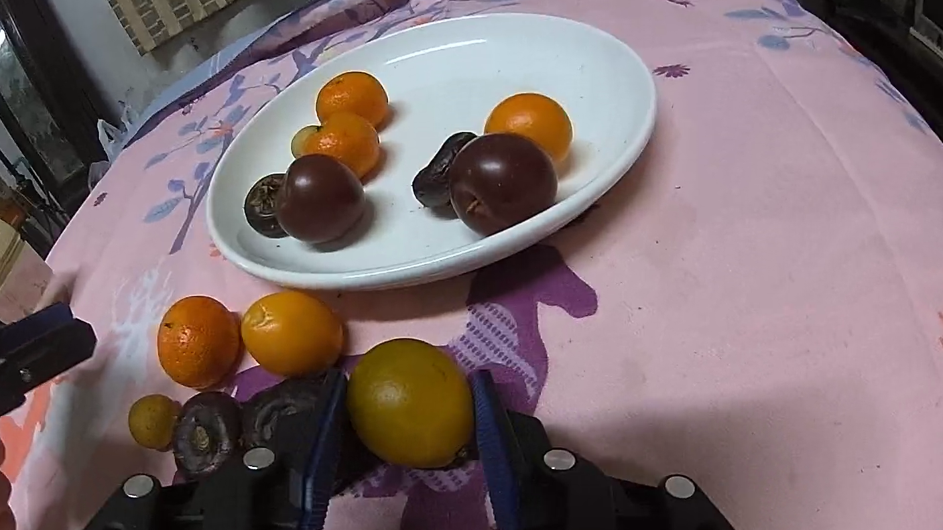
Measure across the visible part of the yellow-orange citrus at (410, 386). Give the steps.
Actual span ≈ 3.9 cm
Edge pixels: (410, 338), (410, 468)
Span in the image = 468 - 338 = 130 px
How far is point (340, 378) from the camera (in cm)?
11.6
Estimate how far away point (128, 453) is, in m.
0.17
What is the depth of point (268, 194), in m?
0.20
